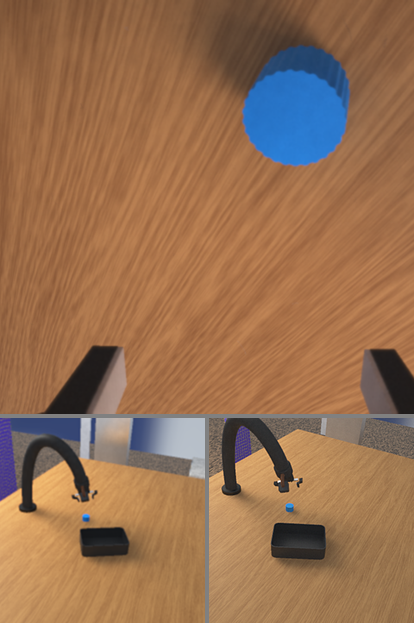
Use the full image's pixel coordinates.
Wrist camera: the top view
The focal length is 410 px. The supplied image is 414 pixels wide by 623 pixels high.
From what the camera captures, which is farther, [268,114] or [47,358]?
[47,358]

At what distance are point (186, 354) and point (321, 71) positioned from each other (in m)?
0.231

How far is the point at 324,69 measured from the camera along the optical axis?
13.0cm

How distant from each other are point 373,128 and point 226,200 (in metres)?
0.076

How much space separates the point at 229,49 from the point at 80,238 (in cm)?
15.0

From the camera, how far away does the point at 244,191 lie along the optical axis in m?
0.191

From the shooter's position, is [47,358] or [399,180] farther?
[47,358]

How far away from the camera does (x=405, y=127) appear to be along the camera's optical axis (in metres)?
0.149

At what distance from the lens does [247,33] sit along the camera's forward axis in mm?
147

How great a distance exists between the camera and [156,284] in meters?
0.257

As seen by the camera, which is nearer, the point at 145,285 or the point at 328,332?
the point at 328,332

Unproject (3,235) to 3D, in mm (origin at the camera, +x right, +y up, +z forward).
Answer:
(-127, -18, 273)

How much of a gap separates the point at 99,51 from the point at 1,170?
0.103 metres

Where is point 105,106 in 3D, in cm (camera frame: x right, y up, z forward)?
(-4.4, 4.4, 18.7)

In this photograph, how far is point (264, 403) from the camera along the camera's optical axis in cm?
31.0

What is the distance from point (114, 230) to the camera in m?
0.238

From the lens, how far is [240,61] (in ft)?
0.507

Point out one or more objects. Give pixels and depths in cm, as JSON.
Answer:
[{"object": "cap", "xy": [298, 106], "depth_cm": 13.2}]
